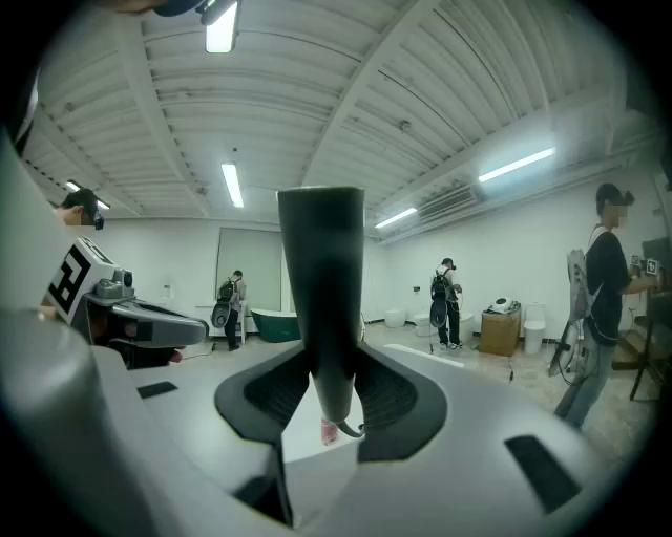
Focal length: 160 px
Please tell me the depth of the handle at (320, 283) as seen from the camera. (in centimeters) Maybe 6.7 centimeters.
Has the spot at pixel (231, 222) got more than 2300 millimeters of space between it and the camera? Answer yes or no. Yes
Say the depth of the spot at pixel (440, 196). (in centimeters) Depth: 262.2 centimeters.
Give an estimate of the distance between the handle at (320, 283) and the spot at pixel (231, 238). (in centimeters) About 438.6 centimeters.
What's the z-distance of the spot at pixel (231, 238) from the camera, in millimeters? 3512 millimeters.
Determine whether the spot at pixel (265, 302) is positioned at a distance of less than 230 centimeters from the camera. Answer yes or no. No
